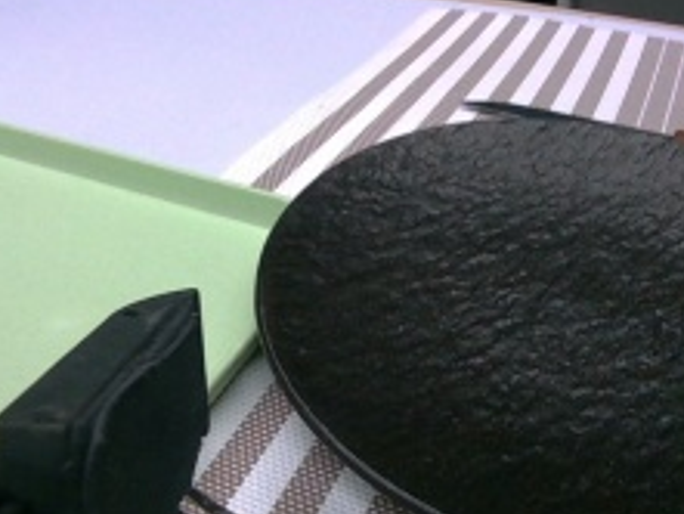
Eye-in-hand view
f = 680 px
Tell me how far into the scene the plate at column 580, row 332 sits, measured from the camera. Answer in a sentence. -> The camera is 20.7 centimeters from the plate at column 580, row 332.
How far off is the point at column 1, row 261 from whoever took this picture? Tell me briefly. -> Somewhere near 25.5 centimeters.
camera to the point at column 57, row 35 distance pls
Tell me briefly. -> 45.0 centimeters, roughly.
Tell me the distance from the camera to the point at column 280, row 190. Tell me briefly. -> About 29.4 centimeters from the camera.
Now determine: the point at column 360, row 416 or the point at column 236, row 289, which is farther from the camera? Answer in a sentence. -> The point at column 236, row 289 is deeper.
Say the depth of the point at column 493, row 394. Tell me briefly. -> Close to 18.4 centimeters.
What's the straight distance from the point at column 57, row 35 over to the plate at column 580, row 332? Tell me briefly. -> Close to 38.9 centimeters.
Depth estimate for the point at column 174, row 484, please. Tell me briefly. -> 7.9 centimeters from the camera.
